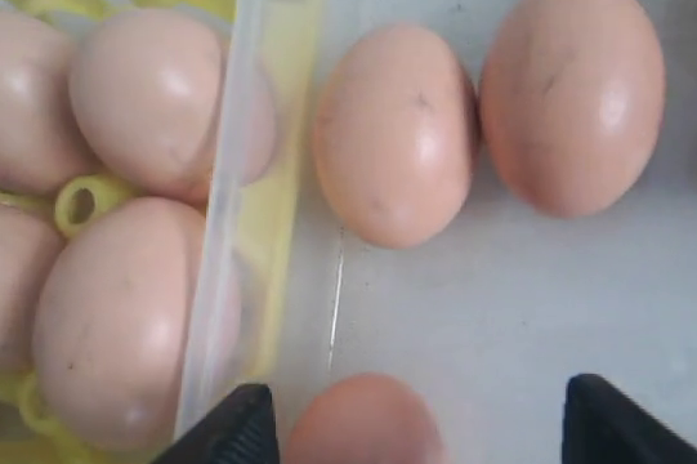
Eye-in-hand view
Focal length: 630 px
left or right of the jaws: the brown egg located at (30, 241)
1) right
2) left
2
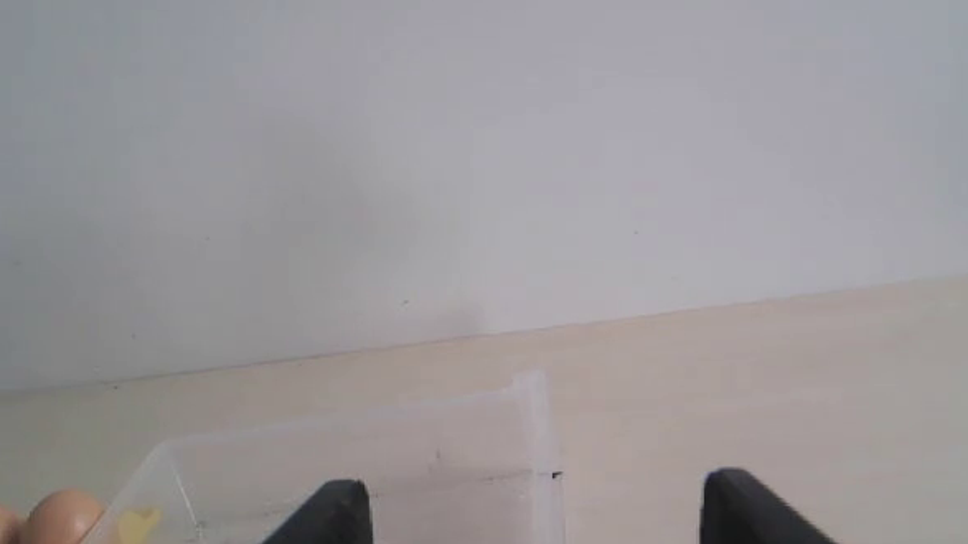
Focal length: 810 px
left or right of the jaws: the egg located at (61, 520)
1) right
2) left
2
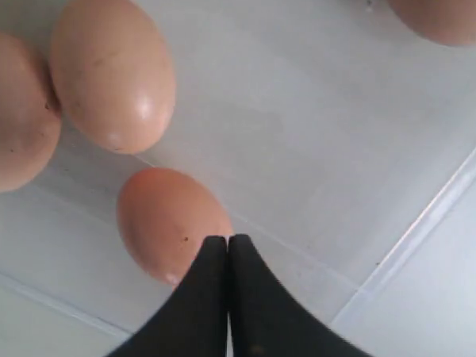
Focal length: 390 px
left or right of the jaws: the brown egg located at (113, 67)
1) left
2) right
1
